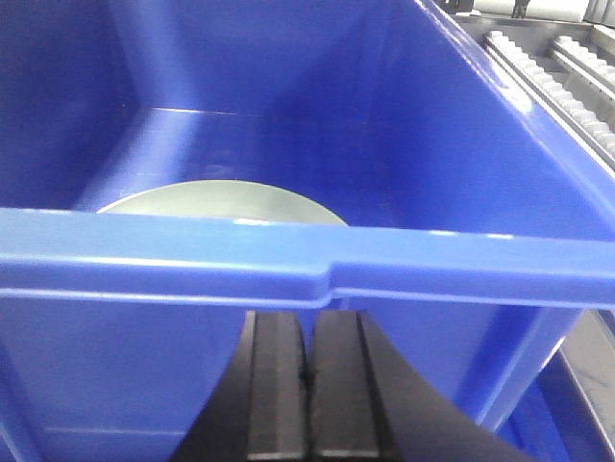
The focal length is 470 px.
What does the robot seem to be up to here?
Possibly picking an item from a bin
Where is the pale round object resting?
Inside the blue bin
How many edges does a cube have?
Twelve edges
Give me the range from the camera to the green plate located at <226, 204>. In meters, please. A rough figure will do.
Its depth is about 0.40m.
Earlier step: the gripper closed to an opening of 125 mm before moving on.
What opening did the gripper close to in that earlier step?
It closed to an opening of 125 mm.
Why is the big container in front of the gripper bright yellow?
It isn't yellow; the container is blue.
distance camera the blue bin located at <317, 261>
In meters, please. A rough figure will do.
Its depth is about 0.13m.
